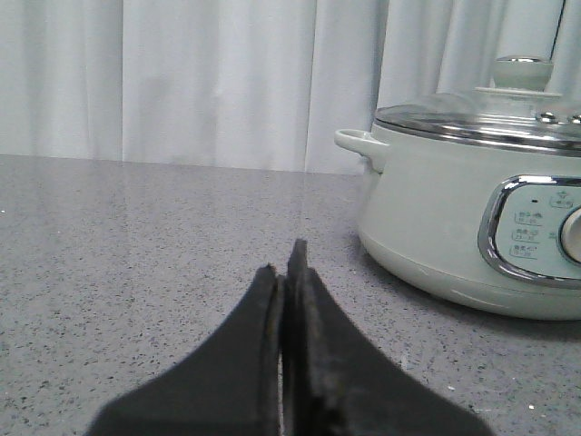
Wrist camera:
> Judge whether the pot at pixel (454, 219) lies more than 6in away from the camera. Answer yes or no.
Yes
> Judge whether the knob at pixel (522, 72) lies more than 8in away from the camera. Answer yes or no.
Yes
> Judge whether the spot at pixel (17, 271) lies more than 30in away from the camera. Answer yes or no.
No
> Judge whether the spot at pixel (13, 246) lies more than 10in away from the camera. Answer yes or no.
Yes
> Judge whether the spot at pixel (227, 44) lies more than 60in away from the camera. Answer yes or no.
No
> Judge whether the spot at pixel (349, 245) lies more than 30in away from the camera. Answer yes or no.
No
